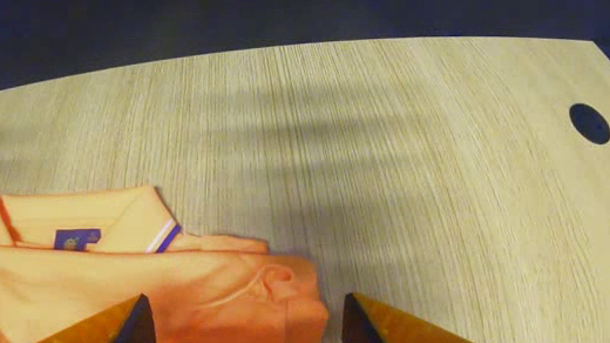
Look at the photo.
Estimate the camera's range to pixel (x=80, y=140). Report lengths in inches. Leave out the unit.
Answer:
11.0
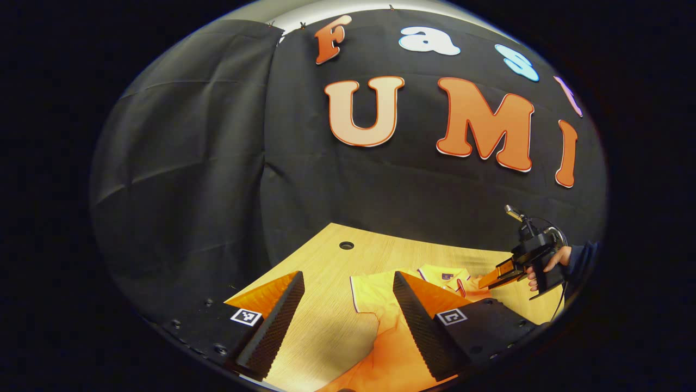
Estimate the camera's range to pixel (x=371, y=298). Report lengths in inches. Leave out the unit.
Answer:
14.7
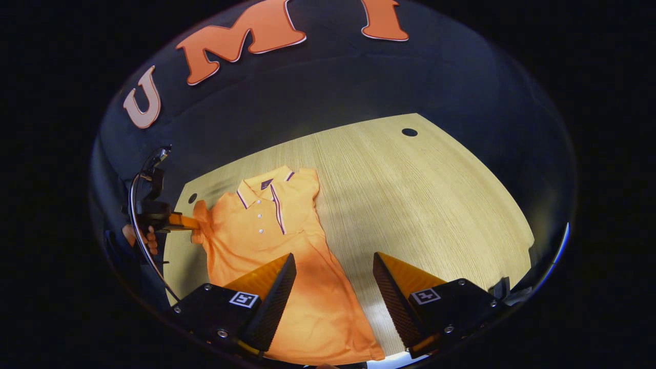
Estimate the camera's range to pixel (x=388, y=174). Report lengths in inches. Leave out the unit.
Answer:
14.0
